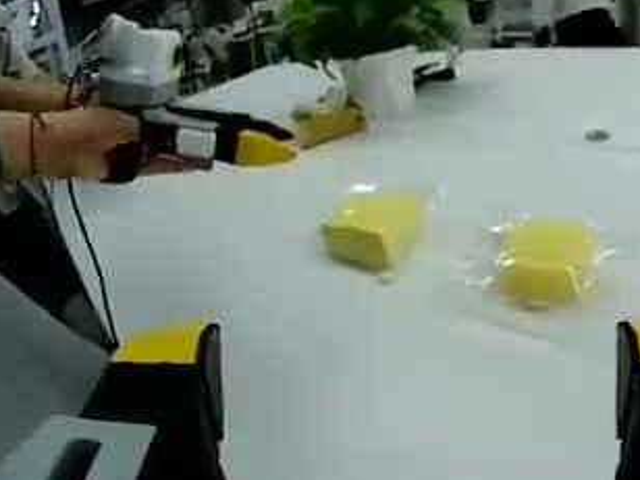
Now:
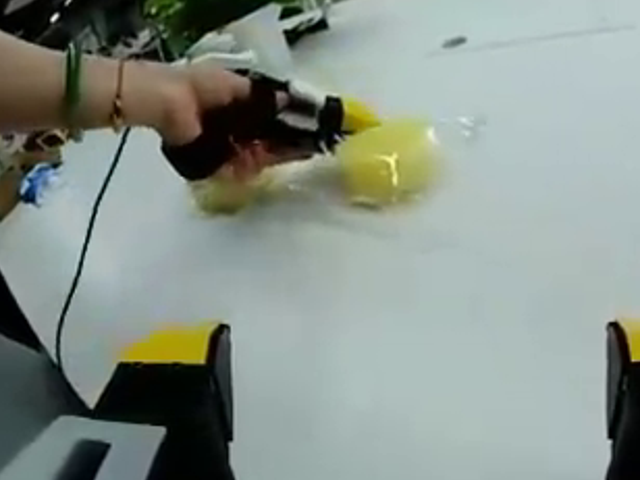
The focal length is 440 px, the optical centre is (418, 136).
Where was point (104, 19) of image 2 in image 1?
[201, 0]
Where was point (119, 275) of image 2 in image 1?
[221, 300]
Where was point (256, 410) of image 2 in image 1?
out of view
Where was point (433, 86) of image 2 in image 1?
[579, 181]
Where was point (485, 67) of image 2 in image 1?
[630, 173]
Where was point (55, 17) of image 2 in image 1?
out of view
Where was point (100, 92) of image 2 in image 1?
moved
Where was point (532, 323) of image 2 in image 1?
out of view
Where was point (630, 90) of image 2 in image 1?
out of view
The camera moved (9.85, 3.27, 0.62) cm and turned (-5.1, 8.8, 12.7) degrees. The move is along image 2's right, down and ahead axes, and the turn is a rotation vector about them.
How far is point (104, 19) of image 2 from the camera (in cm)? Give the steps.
Same point in image 1: (201, 0)
Lens distortion: too large to triangulate
Depth ≈ 470.8 cm
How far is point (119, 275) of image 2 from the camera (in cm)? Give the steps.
Same point in image 1: (221, 300)
Lens distortion: too large to triangulate
Depth ≈ 37.9 cm
